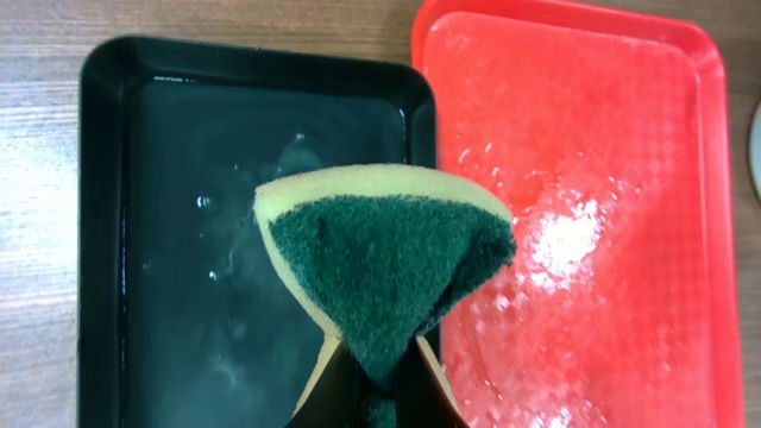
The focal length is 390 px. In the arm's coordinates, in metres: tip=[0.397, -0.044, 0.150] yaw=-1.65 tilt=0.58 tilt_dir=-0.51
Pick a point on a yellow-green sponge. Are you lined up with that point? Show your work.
Yellow-green sponge: at (387, 256)
Where the gripper would land: (377, 351)
Gap right in the image ≈ -0.003 m
Gap up in the image ≈ 0.024 m
Image right, in the arm's axes = (cos(yaw), sin(yaw)) = (cos(-1.65), sin(-1.65)) = (-0.079, -0.997)
Image up, in the arm's axes = (-sin(yaw), cos(yaw)) = (0.997, -0.079)
Move = gap right × image right + gap up × image up = -0.003 × (-0.079, -0.997) + 0.024 × (0.997, -0.079) = (0.024, 0.001) m
New position = tip + move = (0.397, -0.044) + (0.024, 0.001) = (0.421, -0.043) m
Distance to move = √(0.024² + 0.001²) = 0.024 m
Lined up (within 0.02 m)? 0.024 ≥ 0.02, so no
